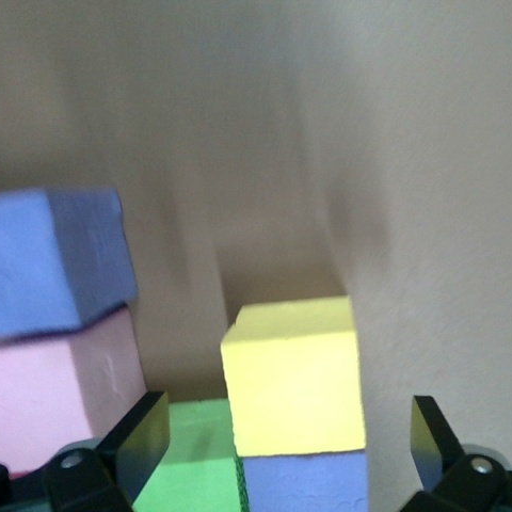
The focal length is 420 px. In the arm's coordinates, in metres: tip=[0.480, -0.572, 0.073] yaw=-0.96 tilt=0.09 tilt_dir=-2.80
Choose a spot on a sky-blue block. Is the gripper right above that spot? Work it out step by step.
Sky-blue block: at (51, 258)
Going straight down, the gripper lands at: (293, 400)
Error right in the picture ≈ -0.105 m
Error up in the picture ≈ 0.061 m
Picture right, in the arm's axes = (cos(yaw), sin(yaw)) = (cos(-0.96), sin(-0.96)) = (0.574, -0.819)
Picture up, in the arm's axes = (-sin(yaw), cos(yaw)) = (0.819, 0.574)
Move = error right × picture right + error up × picture up = -0.105 × (0.574, -0.819) + 0.061 × (0.819, 0.574) = (-0.010, 0.121) m
Goal = tip + move = (0.480, -0.572) + (-0.010, 0.121) = (0.470, -0.451) m
Length of the move = √((-0.010)² + 0.121²) = 0.121 m
Lined up (within 0.02 m)? 0.121 ≥ 0.02, so no
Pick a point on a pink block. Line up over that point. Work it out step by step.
Pink block: at (49, 392)
Going straight down, the gripper lands at: (293, 400)
Error right in the picture ≈ -0.115 m
Error up in the picture ≈ -0.002 m
Picture right, in the arm's axes = (cos(yaw), sin(yaw)) = (cos(-0.96), sin(-0.96)) = (0.574, -0.819)
Picture up, in the arm's axes = (-sin(yaw), cos(yaw)) = (0.819, 0.574)
Move = error right × picture right + error up × picture up = -0.115 × (0.574, -0.819) + (-0.002) × (0.819, 0.574) = (-0.068, 0.093) m
Goal = tip + move = (0.480, -0.572) + (-0.068, 0.093) = (0.412, -0.479) m
Length of the move = √((-0.068)² + 0.093²) = 0.115 m
Lined up already (within 0.02 m)? 0.115 ≥ 0.02, so no
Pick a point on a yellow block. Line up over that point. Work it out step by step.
Yellow block: at (288, 352)
Going straight down, the gripper lands at: (293, 400)
Error right in the picture ≈ -0.002 m
Error up in the picture ≈ 0.022 m
Picture right, in the arm's axes = (cos(yaw), sin(yaw)) = (cos(-0.96), sin(-0.96)) = (0.574, -0.819)
Picture up, in the arm's axes = (-sin(yaw), cos(yaw)) = (0.819, 0.574)
Move = error right × picture right + error up × picture up = -0.002 × (0.574, -0.819) + 0.022 × (0.819, 0.574) = (0.017, 0.014) m
Goal = tip + move = (0.480, -0.572) + (0.017, 0.014) = (0.497, -0.558) m
Length of the move = √(0.017² + 0.014²) = 0.022 m
Lined up already (within 0.02 m)? 0.022 ≥ 0.02, so no
